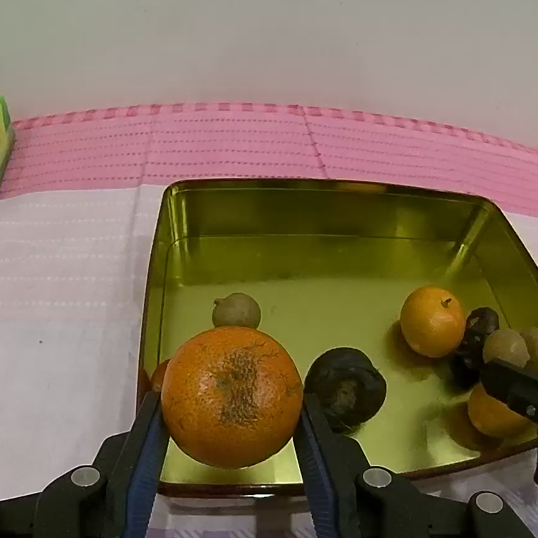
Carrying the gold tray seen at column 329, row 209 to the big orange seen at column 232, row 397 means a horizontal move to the left in the frame.
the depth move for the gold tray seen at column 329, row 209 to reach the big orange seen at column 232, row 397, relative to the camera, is closer
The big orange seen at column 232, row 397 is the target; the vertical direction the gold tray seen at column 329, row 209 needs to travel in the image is down.
